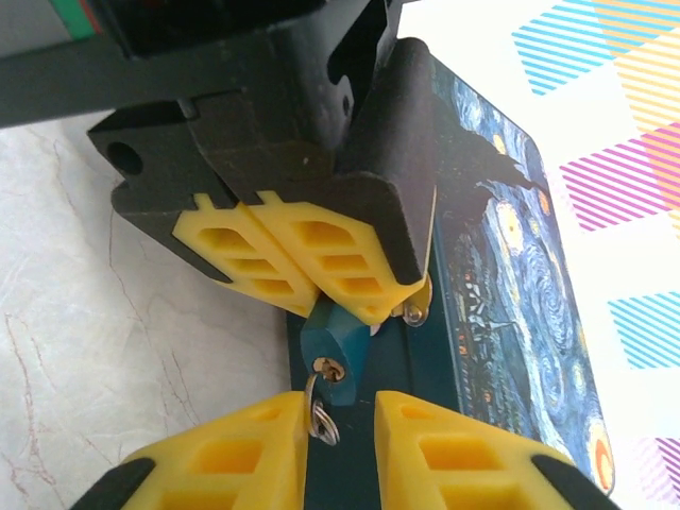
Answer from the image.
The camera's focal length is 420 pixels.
Checking: how far is the padlock at [334, 350] from my camera right now? Tell me briefly. -> Roughly 0.099 m from the viewpoint.
Checking: how far is the surface at [658, 190] from my camera right now? Tell me briefly. -> Roughly 0.449 m from the viewpoint.
Checking: how far is the surface at [343, 363] from my camera right now? Tell me briefly. -> Roughly 0.101 m from the viewpoint.
Checking: how far is the surface at [425, 62] from my camera right now? Tell me briefly. -> Roughly 0.088 m from the viewpoint.
Checking: how far is the surface at [369, 184] from my camera right now? Tell me briefly. -> Roughly 0.058 m from the viewpoint.
Checking: how far is the surface at [474, 414] from my camera right now? Tell me briefly. -> Roughly 0.123 m from the viewpoint.
